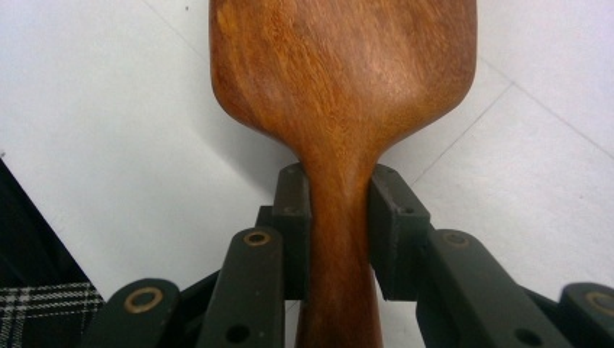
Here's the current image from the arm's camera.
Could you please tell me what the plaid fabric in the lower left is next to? The plaid fabric is next to the edge of the white surface.
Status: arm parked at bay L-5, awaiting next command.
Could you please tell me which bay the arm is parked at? Bay L-5.
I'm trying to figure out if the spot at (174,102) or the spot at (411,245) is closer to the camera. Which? The spot at (411,245).
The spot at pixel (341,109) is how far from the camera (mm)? ~85 mm.
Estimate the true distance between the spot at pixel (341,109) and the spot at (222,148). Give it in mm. ~82 mm.
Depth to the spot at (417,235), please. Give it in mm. ~72 mm.
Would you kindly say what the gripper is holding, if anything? The handle of a brown wooden paddle-shaped utensil.
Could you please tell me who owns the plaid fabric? I can't tell that from the photo.
